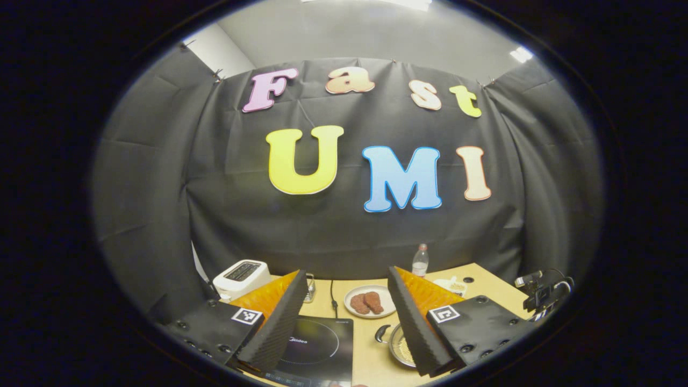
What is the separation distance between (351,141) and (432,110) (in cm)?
49.4

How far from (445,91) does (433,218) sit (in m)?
0.876

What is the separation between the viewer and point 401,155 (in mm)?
714

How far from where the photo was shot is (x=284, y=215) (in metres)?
0.710

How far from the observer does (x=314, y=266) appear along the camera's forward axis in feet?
2.409

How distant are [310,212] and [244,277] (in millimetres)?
399

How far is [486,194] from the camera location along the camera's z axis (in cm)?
67.3

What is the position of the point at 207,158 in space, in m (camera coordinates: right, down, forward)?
(-0.743, -0.231, 0.696)

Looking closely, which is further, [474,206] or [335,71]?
[335,71]

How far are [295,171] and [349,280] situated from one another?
0.615 meters

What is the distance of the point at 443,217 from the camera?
68.8 centimetres

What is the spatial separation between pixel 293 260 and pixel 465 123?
4.036ft

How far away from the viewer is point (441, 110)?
2.345 feet

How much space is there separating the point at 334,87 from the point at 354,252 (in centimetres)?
94.7

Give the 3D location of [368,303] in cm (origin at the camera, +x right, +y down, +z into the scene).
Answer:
(8.8, 43.6, 49.1)

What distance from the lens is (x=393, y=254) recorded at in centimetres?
71.3

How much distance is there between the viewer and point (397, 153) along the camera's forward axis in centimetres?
71.4

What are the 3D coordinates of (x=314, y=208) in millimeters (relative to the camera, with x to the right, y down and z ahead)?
(-120, 63, 706)

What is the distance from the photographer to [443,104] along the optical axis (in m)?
0.718
